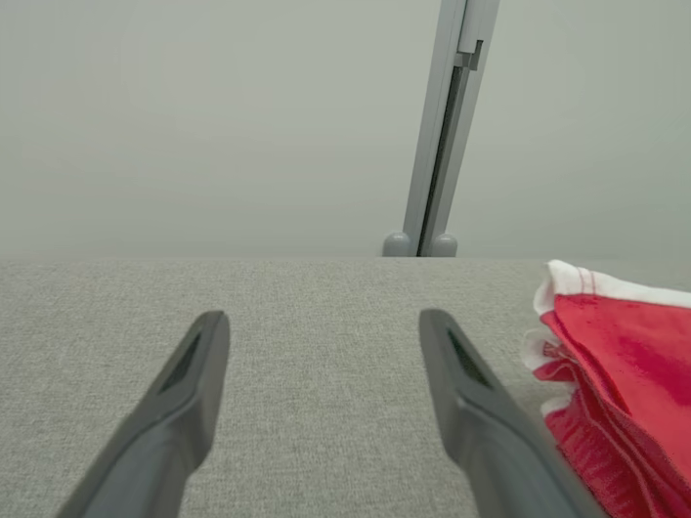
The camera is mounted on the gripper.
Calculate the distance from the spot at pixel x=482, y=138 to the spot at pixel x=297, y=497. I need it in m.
Approximately 0.597 meters.
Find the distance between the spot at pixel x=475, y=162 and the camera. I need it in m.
Depth: 0.692 meters.
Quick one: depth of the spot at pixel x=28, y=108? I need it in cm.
Roughly 57.5 centimeters.
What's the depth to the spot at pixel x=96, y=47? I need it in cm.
I'd estimate 55.7 centimeters.
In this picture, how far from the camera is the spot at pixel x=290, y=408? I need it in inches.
8.7 inches.
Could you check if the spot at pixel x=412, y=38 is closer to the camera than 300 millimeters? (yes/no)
No.
